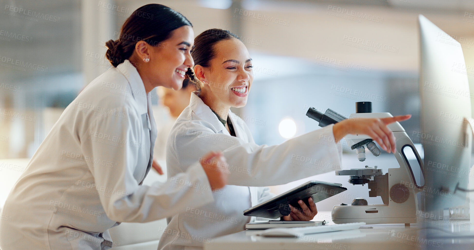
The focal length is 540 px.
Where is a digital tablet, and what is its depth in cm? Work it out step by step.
Position in the image: (293, 199)
Opposite edges: (244, 215), (341, 184)
Size in pixels = sqrt((341 - 244)^2 + (215 - 184)^2) = 102 px
True size ≈ 29.2 cm
Distance from the camera = focal length * true size / size in pixels = 540 * 29.2 / 102 = 154.6 cm
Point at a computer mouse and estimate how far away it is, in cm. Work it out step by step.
Position in the image: (279, 233)
Opposite edges: (260, 232), (299, 234)
Size in pixels = sqrt((299 - 260)^2 + (234 - 232)^2) = 39 px
True size ≈ 9.3 cm
Distance from the camera = focal length * true size / size in pixels = 540 * 9.3 / 39 = 128.8 cm
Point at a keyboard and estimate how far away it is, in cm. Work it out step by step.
Position in the image: (309, 229)
Opposite edges: (258, 234), (364, 224)
Size in pixels = sqrt((364 - 258)^2 + (234 - 224)^2) = 106 px
True size ≈ 26.5 cm
Distance from the camera = focal length * true size / size in pixels = 540 * 26.5 / 106 = 135.0 cm
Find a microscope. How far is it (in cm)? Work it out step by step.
Position in the image: (374, 178)
Opposite edges: (356, 102), (399, 223)
Size in pixels = sqrt((399 - 356)^2 + (223 - 102)^2) = 128 px
True size ≈ 39.1 cm
Distance from the camera = focal length * true size / size in pixels = 540 * 39.1 / 128 = 165.0 cm
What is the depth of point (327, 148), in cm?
148.8
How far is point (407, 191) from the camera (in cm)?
163.8
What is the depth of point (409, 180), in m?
1.642
